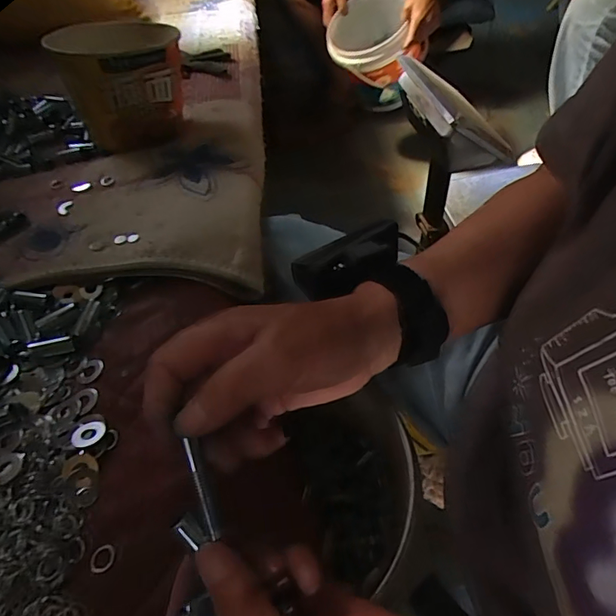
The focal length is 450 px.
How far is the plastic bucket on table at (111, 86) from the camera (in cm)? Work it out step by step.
Edges: (41, 45), (179, 45)
True size ≈ 16.4 cm
Apparent size = 179 − 41 = 138 px
Distance from the camera = focal length × true size / apparent size = 450 × 16.4 / 138 = 53.5 cm
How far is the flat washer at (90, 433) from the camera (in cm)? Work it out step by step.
Edges: (70, 440), (106, 428)
True size ≈ 2.6 cm
Apparent size = √((106 − 70)² + (440 − 428)²) = 38 px
Distance from the camera = focal length × true size / apparent size = 450 × 2.6 / 38 = 30.8 cm
